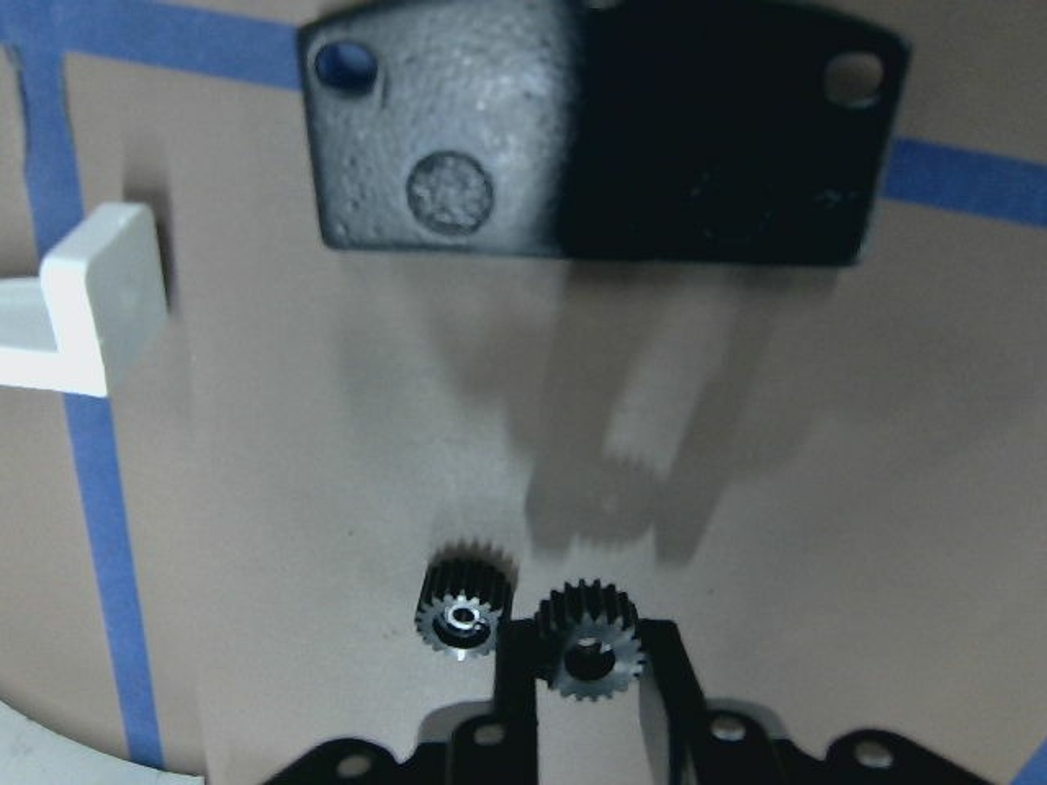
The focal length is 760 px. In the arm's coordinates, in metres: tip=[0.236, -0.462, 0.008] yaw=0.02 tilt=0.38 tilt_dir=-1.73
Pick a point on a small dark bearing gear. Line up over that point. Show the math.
Small dark bearing gear: at (584, 650)
Going straight down, the gripper lands at: (586, 667)
Offset right in the image ≈ 0.000 m
Offset up in the image ≈ 0.010 m
Image right, in the arm's axes = (cos(yaw), sin(yaw)) = (cos(0.02), sin(0.02)) = (1.000, 0.020)
Image up, in the arm's axes = (-sin(yaw), cos(yaw)) = (-0.020, 1.000)
Move = offset right × image right + offset up × image up = 0.000 × (1.000, 0.020) + 0.010 × (-0.020, 1.000) = (0.000, 0.010) m
New position = tip + move = (0.236, -0.462) + (0.000, 0.010) = (0.236, -0.452) m
Distance to move = √(0.000² + 0.010²) = 0.010 m
Lined up to begin with (within 0.02 m)? 0.010 < 0.02, so yes
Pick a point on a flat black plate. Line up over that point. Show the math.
Flat black plate: at (588, 141)
Going straight down, the gripper lands at: (586, 667)
Offset right in the image ≈ -0.001 m
Offset up in the image ≈ 0.106 m
Image right, in the arm's axes = (cos(yaw), sin(yaw)) = (cos(0.02), sin(0.02)) = (1.000, 0.020)
Image up, in the arm's axes = (-sin(yaw), cos(yaw)) = (-0.020, 1.000)
Move = offset right × image right + offset up × image up = -0.001 × (1.000, 0.020) + 0.106 × (-0.020, 1.000) = (-0.003, 0.106) m
New position = tip + move = (0.236, -0.462) + (-0.003, 0.106) = (0.233, -0.356) m
Distance to move = √((-0.003)² + 0.106²) = 0.106 m
Lined up to begin with (within 0.02 m)? 0.106 ≥ 0.02, so no
